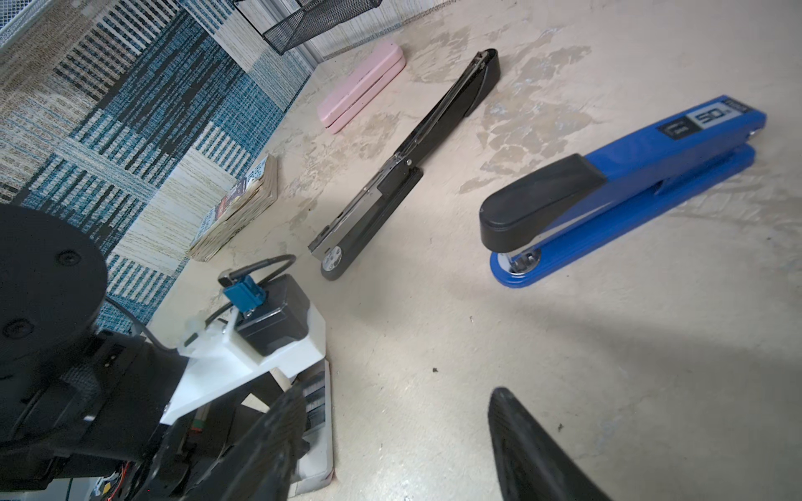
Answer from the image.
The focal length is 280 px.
If you ran np.fliplr on the photo, which side would the stapler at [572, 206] appear on, left or right?
A. left B. right
Answer:
A
Laying a cloth over one half of the frame, right or left, which half leaves the stapler uncovered?
A. left B. right
Answer:
A
